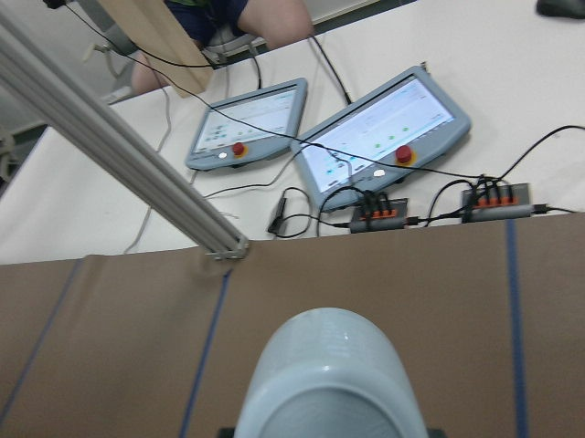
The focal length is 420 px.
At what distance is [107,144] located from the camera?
0.466 meters

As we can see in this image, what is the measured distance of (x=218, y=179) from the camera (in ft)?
3.223

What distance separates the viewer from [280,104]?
38.54 inches

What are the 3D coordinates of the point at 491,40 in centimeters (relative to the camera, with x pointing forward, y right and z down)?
(81.8, 38.3, -34.4)

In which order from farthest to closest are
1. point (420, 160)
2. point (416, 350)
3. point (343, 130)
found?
point (343, 130), point (420, 160), point (416, 350)

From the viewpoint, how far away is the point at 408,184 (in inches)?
28.53

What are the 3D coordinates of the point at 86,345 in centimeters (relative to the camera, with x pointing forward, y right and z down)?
(72.6, -35.6, 22.0)

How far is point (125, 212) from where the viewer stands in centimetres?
108.5

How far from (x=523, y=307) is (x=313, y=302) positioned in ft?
0.818

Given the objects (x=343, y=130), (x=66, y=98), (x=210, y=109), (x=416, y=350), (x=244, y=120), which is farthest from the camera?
(x=210, y=109)

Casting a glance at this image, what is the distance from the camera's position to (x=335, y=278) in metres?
0.571

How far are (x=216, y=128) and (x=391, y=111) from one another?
45.4cm

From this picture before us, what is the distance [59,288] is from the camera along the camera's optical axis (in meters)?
0.850

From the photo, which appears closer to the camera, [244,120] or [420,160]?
[420,160]

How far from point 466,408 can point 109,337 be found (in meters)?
0.562

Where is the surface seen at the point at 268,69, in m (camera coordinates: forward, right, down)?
(1.138, -0.068, -0.399)

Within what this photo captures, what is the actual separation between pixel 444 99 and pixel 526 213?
27.2 cm

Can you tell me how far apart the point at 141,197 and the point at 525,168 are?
0.560 m

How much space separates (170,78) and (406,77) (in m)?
0.698

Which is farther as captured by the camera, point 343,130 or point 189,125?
point 189,125

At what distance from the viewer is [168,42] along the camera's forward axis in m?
1.137

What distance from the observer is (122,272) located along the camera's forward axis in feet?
2.581

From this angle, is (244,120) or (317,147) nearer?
(317,147)
